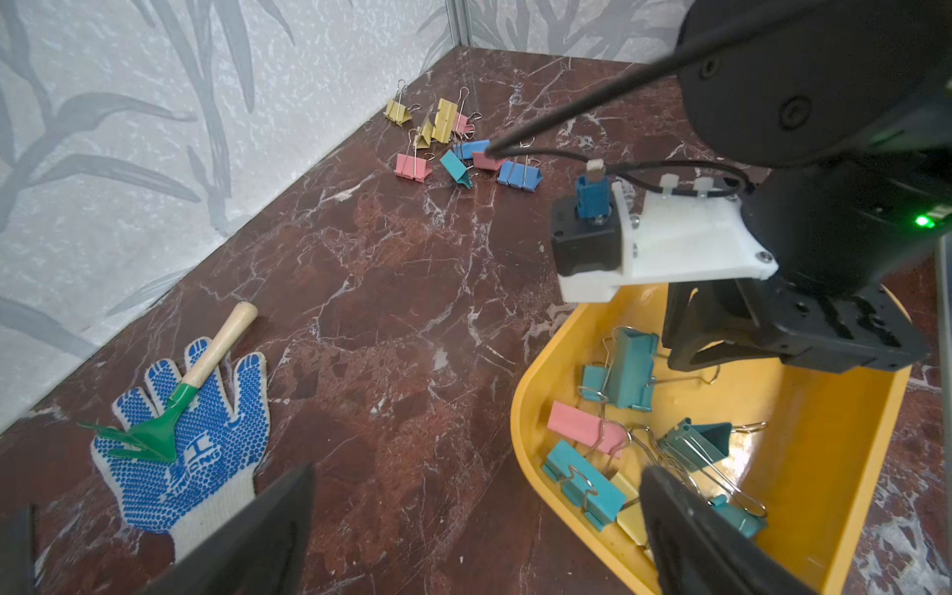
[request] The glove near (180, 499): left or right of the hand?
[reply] left
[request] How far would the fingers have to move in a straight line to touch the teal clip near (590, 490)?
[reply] about 15.3 centimetres
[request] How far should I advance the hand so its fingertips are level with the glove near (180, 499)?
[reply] about 11.0 centimetres
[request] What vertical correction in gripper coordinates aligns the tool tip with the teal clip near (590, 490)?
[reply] 11.2 centimetres down
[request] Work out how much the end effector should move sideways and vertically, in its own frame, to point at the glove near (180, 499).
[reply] 23.8 centimetres left, 17.3 centimetres down
